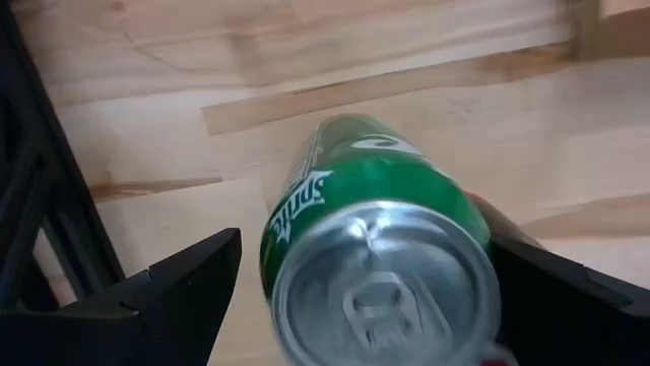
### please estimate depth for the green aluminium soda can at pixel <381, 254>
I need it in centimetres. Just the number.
7.4

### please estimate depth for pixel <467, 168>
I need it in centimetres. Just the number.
19.2

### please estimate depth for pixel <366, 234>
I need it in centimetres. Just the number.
7.3

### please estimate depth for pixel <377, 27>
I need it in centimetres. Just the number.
16.7

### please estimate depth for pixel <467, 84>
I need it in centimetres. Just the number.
17.6

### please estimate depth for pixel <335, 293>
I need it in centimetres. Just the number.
7.6

